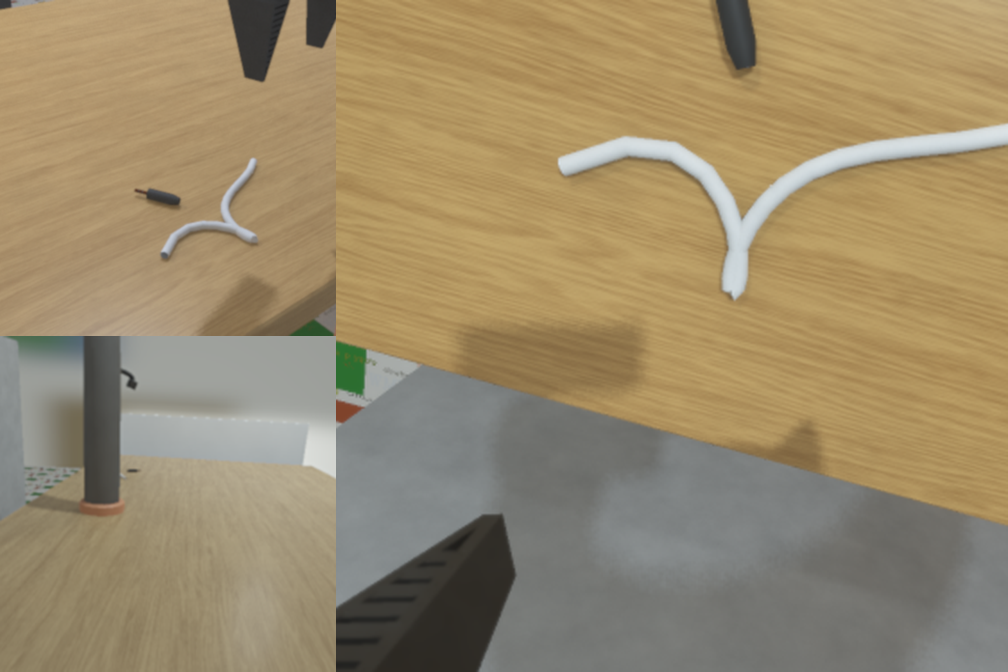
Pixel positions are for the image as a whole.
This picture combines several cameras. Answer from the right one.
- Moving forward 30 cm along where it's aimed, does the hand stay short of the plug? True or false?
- False
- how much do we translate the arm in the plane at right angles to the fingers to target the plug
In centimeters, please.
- 1.8 cm to the left / 9.4 cm up
